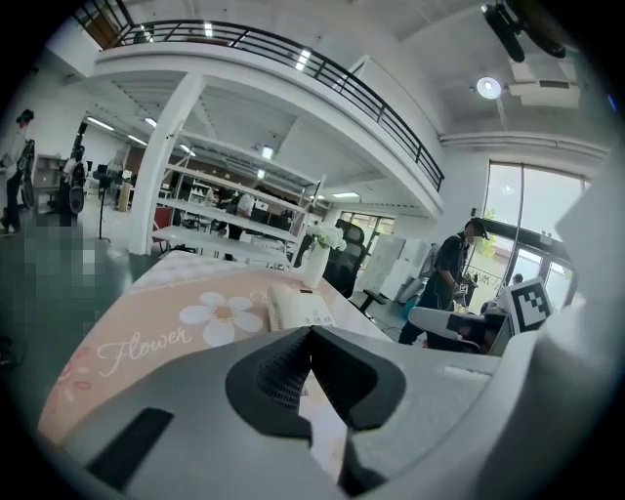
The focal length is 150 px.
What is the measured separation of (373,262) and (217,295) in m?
4.199

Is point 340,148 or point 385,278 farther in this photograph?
point 385,278

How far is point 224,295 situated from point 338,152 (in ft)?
10.367

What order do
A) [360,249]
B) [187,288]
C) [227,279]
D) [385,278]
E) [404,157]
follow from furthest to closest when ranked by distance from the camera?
1. [385,278]
2. [404,157]
3. [360,249]
4. [227,279]
5. [187,288]

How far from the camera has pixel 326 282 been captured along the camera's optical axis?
2.345 ft

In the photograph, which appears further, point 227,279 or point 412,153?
point 412,153

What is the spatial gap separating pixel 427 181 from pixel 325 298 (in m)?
3.330

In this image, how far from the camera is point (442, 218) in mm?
2834

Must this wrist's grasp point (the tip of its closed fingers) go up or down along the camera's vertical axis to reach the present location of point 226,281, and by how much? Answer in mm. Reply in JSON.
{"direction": "down", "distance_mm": 40}

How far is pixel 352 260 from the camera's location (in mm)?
1318

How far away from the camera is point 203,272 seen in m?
0.405

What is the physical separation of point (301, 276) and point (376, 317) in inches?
89.18

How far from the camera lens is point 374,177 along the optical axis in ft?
9.110

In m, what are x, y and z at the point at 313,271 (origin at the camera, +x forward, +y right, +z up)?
(0.564, 0.012, -0.079)

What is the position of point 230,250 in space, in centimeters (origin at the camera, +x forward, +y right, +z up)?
(176.3, -102.4, 1.2)

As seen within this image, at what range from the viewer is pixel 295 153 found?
3.122 m

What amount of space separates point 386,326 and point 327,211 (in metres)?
4.387

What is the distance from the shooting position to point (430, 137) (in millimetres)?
2578

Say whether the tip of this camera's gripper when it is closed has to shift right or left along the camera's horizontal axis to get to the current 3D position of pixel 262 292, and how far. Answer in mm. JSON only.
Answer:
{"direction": "left", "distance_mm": 158}

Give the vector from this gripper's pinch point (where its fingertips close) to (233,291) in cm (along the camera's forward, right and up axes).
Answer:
(27.4, -22.6, -6.0)

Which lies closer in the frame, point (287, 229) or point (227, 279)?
point (227, 279)

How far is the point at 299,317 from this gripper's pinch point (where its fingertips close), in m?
0.161

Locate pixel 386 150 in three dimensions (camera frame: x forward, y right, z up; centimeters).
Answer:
(192.2, 118.8, 159.0)

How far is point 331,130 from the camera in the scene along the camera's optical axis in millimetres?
1650

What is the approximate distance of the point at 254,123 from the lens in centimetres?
225.9

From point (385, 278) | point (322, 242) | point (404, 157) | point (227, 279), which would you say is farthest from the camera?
point (385, 278)

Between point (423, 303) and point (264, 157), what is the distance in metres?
2.392
